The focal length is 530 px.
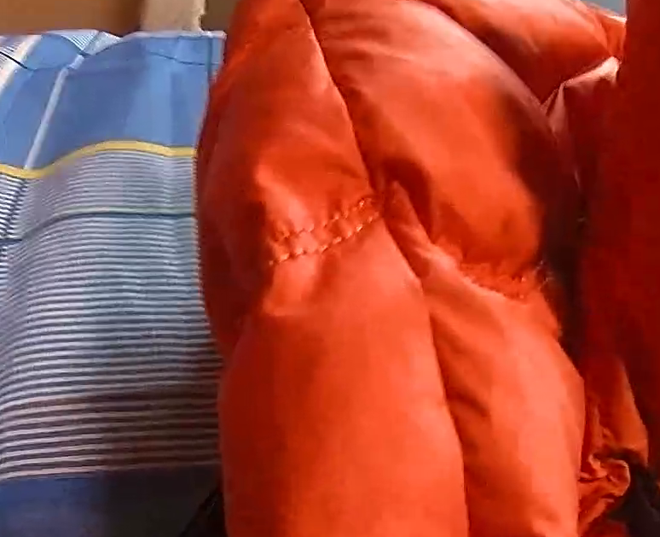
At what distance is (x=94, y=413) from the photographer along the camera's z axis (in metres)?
0.136

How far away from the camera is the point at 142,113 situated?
251 millimetres

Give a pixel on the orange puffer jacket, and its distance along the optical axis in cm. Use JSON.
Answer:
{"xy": [424, 316], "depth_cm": 7.1}

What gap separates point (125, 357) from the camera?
15.1 cm

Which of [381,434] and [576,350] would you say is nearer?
[381,434]

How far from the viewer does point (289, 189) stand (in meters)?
0.073

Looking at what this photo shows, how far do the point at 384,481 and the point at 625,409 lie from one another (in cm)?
5.2

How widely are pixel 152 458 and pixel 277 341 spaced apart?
3.32 inches

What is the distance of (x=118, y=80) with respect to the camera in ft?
0.902

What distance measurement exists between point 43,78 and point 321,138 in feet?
0.918

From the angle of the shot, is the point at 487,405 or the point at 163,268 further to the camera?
the point at 163,268

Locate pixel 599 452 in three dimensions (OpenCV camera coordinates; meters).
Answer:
(0.048, 0.033, 0.082)

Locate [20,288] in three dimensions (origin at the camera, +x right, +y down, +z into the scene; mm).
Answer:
(-110, 3, 163)

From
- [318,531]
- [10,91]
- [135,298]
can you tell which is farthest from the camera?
[10,91]

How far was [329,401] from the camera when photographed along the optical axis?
0.211 feet

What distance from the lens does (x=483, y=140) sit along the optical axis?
0.082 m

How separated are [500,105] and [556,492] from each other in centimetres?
6.5

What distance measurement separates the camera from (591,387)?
8.5 cm
